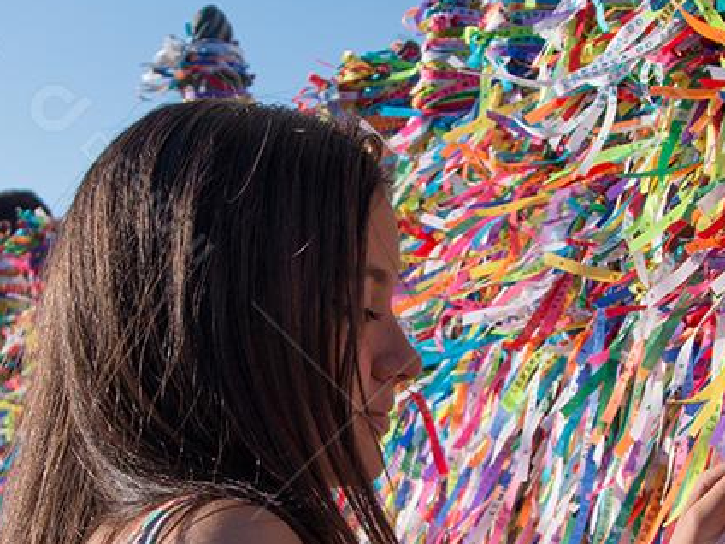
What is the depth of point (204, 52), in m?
3.479
